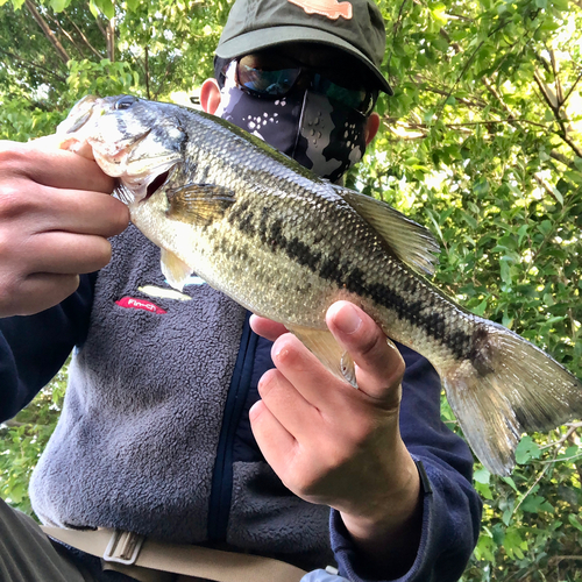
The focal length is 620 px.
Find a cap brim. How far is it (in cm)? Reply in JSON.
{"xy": [296, 35], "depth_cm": 60.7}
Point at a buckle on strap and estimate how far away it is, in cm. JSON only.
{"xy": [123, 547], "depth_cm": 55.4}
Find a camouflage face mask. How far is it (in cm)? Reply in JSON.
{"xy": [299, 126], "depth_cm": 63.5}
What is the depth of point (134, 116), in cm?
48.0
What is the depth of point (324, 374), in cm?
45.3
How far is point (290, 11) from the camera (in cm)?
63.0
